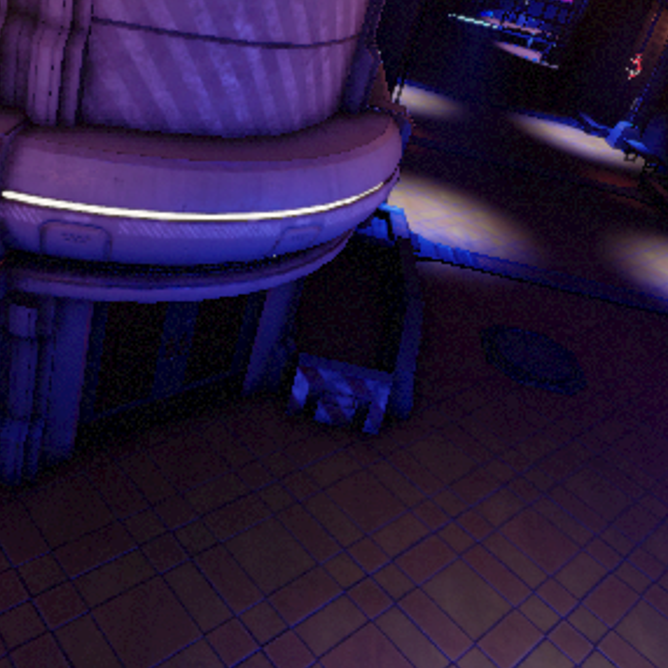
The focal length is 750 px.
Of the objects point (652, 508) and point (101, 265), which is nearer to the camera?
point (101, 265)

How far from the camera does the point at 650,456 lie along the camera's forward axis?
13.5m

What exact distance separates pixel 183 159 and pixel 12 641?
5.10 meters

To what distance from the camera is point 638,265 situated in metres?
21.0

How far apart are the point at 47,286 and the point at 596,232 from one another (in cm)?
1861

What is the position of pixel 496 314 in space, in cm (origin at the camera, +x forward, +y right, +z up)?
(1637, 341, 52)

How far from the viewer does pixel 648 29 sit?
3242cm

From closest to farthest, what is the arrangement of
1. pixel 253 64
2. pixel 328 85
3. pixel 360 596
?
1. pixel 253 64
2. pixel 328 85
3. pixel 360 596

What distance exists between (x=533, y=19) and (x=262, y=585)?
6171 centimetres

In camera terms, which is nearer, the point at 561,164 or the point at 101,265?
the point at 101,265

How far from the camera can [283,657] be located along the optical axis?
8434 millimetres

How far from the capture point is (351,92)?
30.9 feet

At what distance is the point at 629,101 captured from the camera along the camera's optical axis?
33.3 meters

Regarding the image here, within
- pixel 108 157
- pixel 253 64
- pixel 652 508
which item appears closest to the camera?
pixel 108 157

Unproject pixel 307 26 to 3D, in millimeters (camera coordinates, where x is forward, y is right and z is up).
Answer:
(7543, -297, 3250)

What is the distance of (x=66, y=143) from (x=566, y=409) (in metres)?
10.4

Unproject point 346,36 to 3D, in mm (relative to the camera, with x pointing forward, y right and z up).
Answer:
(8501, 134, 3535)

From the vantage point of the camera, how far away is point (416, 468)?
11.5 m

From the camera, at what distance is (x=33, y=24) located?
6.38 meters

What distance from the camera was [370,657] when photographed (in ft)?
28.7

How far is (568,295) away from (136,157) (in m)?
13.6

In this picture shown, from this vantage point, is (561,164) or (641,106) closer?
(561,164)

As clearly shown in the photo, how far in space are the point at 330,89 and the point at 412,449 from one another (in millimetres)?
5744
